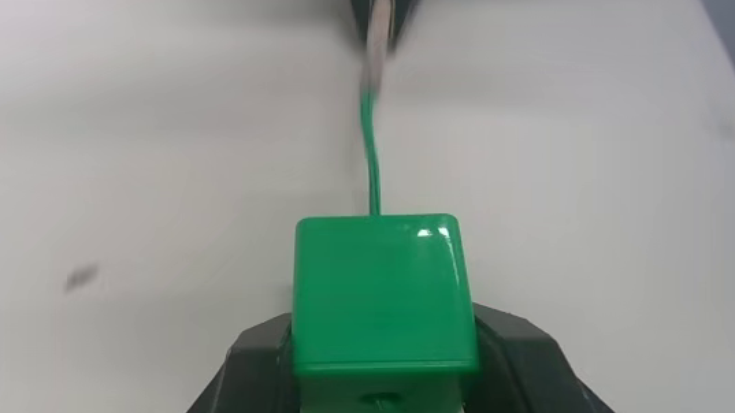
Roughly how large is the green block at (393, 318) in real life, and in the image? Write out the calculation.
Actual span: about 2.7 cm
Edges: (294, 321), (473, 317)
Apparent span = sqrt((473 - 294)^2 + (321 - 317)^2) = 179 px
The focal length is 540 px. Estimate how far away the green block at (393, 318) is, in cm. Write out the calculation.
Distance from the camera = focal length * actual span / apparent span = 540 * 2.7 / 179 = 8.1 cm
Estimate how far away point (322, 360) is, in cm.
7.9
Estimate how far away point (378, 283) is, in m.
0.086
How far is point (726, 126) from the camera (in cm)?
13.1
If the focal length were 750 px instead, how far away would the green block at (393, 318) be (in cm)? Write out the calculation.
Distance from the camera = focal length * actual span / apparent span = 750 * 2.7 / 179 = 11.3 cm
